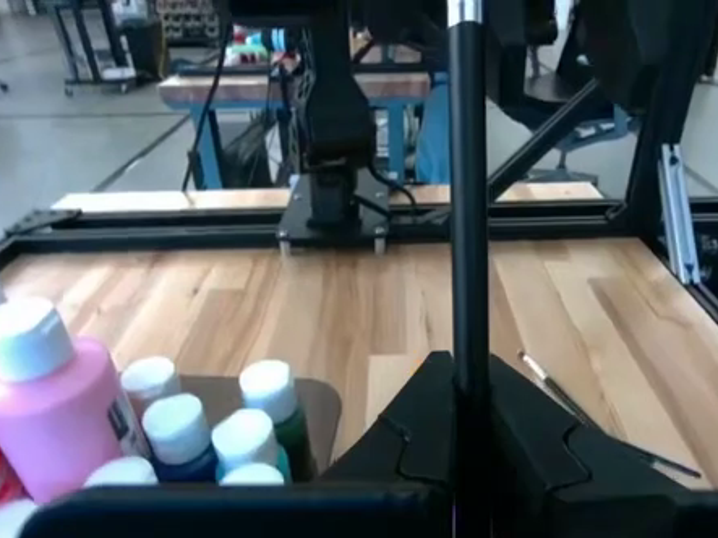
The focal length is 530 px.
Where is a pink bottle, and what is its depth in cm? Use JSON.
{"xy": [51, 402], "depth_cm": 20.2}
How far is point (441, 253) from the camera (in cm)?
59.7
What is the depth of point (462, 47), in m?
0.085
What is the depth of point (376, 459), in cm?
6.4
